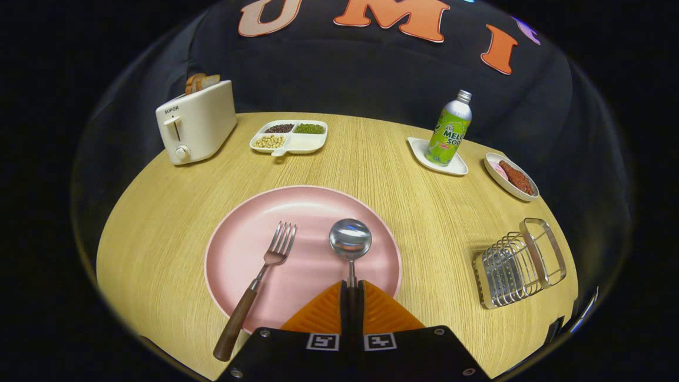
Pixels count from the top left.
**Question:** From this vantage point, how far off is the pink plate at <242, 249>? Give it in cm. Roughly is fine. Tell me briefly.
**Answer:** Depth: 18 cm.

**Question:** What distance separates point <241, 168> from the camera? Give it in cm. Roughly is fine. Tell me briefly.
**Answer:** Point <241, 168> sits about 31 cm away.

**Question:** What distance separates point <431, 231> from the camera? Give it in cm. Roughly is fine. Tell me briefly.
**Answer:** Around 24 cm.

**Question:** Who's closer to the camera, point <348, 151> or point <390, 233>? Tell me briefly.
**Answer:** Closer: point <390, 233>

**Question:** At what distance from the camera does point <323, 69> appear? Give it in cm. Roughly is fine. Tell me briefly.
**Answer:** I'd estimate 52 cm.

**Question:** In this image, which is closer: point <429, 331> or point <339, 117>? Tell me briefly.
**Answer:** point <429, 331>

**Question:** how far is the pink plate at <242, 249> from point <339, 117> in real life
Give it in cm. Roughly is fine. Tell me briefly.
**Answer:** That's roughly 50 cm.

